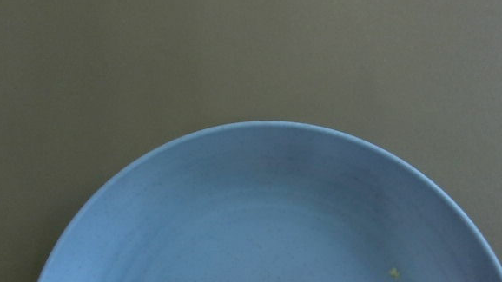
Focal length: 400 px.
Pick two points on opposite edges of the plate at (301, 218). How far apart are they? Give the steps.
Actual span: about 20.0 cm
Edges: (53, 250), (491, 250)
Span in the image = 491 - 53 = 438 px
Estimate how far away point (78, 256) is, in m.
0.198
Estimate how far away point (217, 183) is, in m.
0.208
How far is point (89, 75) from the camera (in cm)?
23.5
